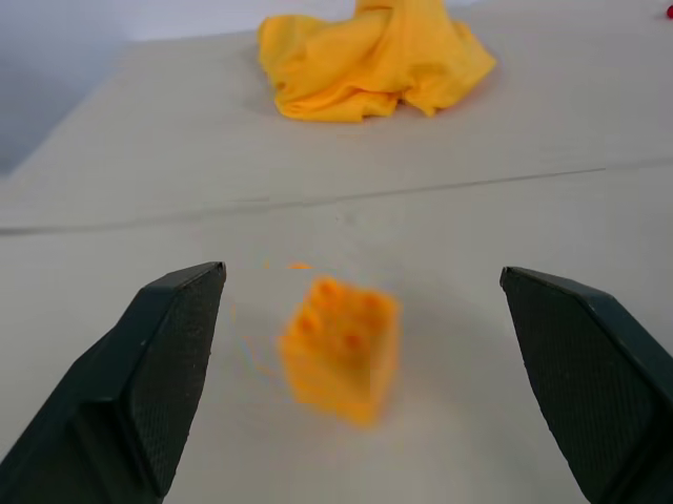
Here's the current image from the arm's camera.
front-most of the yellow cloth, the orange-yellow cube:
the orange-yellow cube
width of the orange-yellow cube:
4.8 cm
